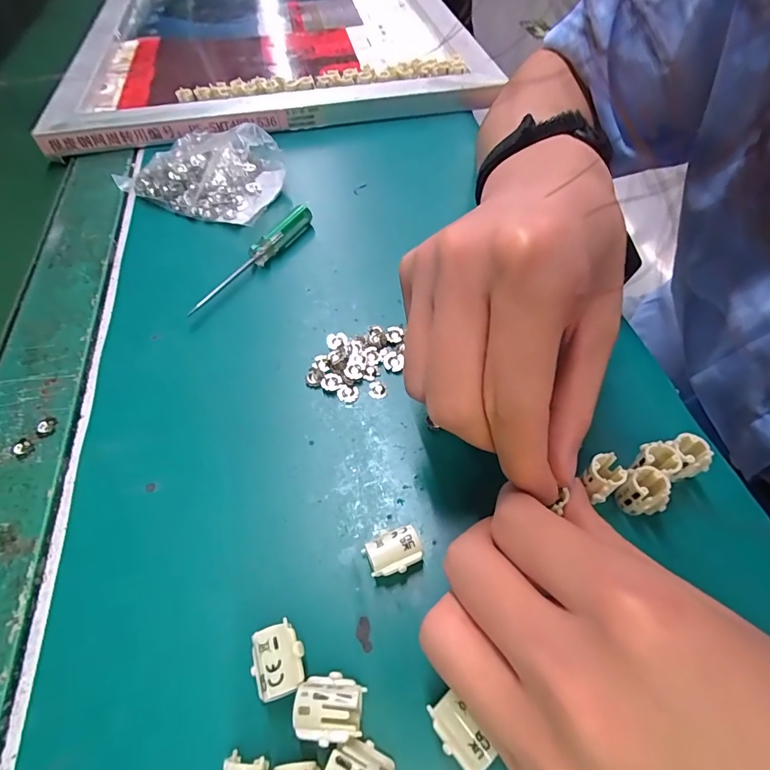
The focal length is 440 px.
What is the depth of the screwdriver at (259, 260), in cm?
28.8
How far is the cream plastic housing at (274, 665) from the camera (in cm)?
16.0
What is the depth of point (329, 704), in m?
0.145
